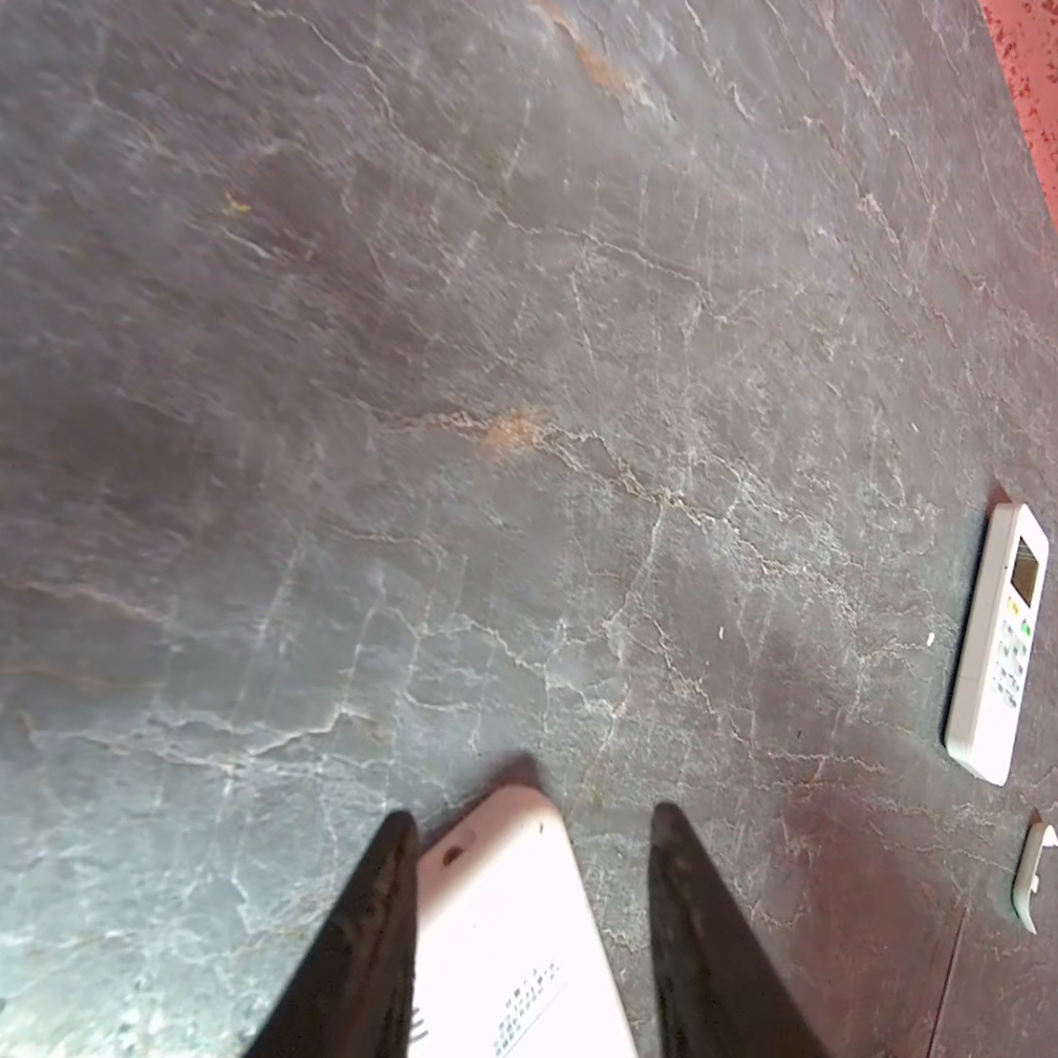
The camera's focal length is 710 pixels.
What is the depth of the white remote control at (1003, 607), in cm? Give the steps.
True size ≈ 13.2 cm
Opposite edges: (973, 772), (1023, 505)
Apparent size = √((1023 - 973)² + (772 - 505)²) = 272 px
Depth = focal length × true size / apparent size = 710 × 13.2 / 272 = 34.5 cm
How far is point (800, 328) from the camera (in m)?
0.266
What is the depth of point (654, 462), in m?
0.216
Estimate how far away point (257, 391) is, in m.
0.141
